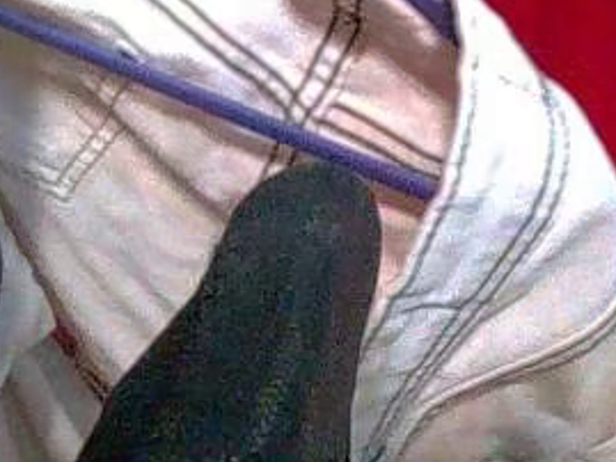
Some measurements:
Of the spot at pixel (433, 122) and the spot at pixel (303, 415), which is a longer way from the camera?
the spot at pixel (433, 122)
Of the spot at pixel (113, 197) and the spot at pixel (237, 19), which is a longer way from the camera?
the spot at pixel (113, 197)
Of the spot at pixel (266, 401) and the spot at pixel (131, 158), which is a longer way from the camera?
the spot at pixel (131, 158)
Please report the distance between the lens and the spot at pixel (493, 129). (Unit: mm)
199 millimetres
